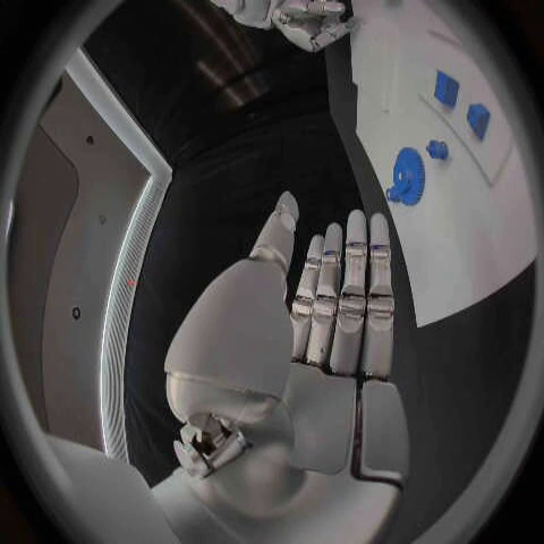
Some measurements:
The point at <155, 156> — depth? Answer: 113.9cm
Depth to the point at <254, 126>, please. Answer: 104.4cm
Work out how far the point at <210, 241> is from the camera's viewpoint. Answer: 93.5cm
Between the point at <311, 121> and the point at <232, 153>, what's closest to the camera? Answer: the point at <311, 121>
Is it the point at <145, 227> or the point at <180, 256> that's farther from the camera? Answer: the point at <145, 227>
